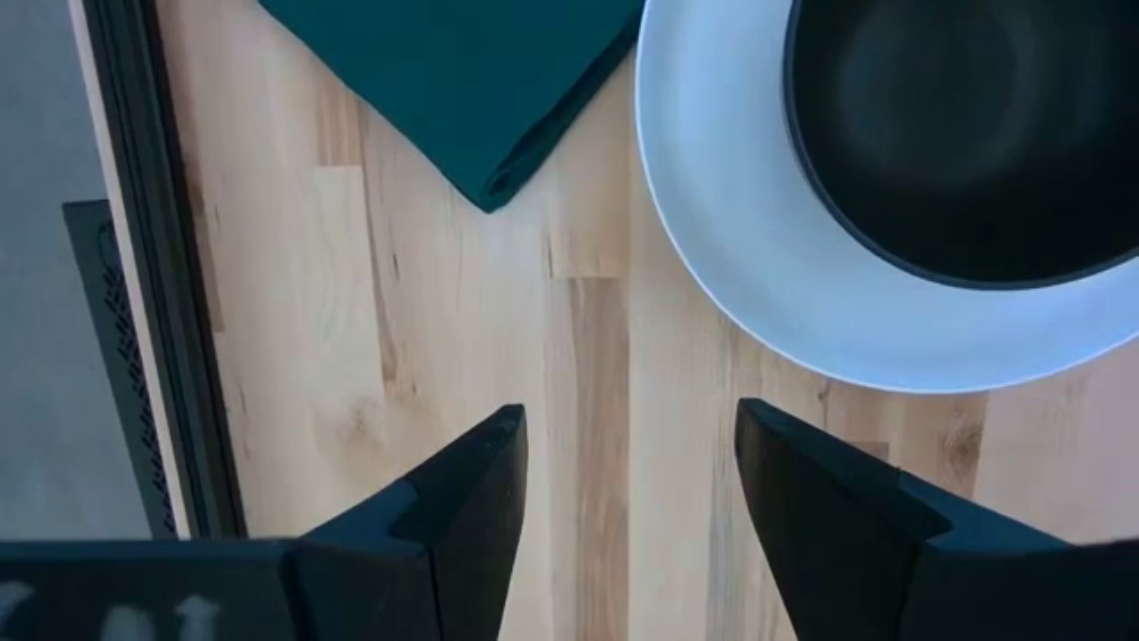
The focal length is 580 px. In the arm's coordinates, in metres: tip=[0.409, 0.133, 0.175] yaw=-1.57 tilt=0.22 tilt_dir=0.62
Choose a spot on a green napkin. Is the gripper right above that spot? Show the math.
Green napkin: pixel (481, 72)
Going straight down, the gripper lands at: (642, 303)
Error right in the picture ≈ -0.071 m
Error up in the picture ≈ 0.103 m
Picture right, in the arm's axes = (cos(yaw), sin(yaw)) = (cos(-1.57), sin(-1.57)) = (0.001, -1.000)
Picture up, in the arm's axes = (-sin(yaw), cos(yaw)) = (1.000, 0.001)
Move = error right × picture right + error up × picture up = -0.071 × (0.001, -1.000) + 0.103 × (1.000, 0.001) = (0.103, 0.071) m
New position = tip + move = (0.409, 0.133) + (0.103, 0.071) = (0.512, 0.204) m
Distance to move = √(0.103² + 0.071²) = 0.125 m
Lined up (within 0.02 m)? 0.125 ≥ 0.02, so no
